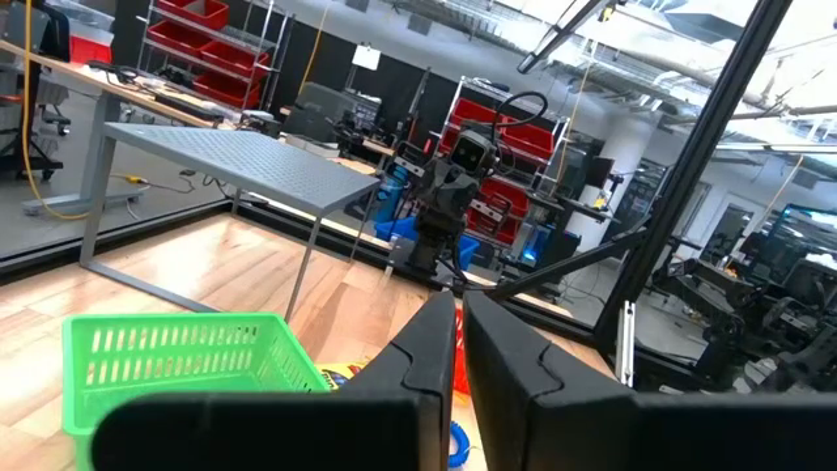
displacement to the green tray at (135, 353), fingertip origin, gripper axes
Measure in meters.
=> left by 0.224 meters; down by 0.131 meters; forward by 0.167 meters
